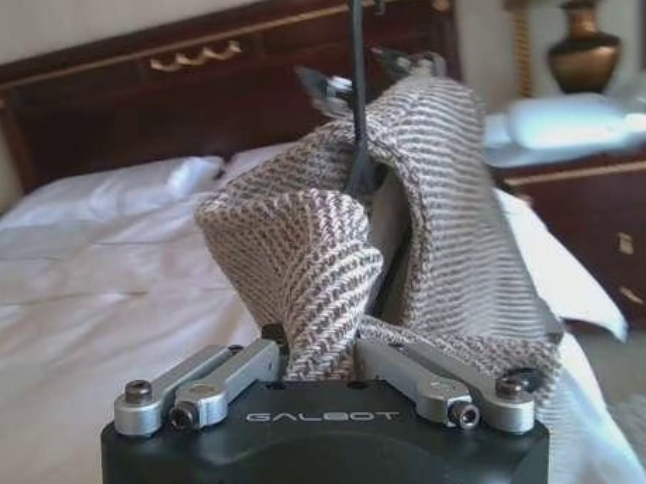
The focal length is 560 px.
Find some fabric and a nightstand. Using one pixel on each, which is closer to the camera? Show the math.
Fabric: pixel (134, 190), depth ≈ 197.4 cm
Nightstand: pixel (636, 215), depth ≈ 151.4 cm
Comparison: 151.4 < 197.4
Answer: nightstand
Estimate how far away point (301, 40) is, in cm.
200.2
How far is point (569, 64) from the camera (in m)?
1.64
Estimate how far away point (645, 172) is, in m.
1.47
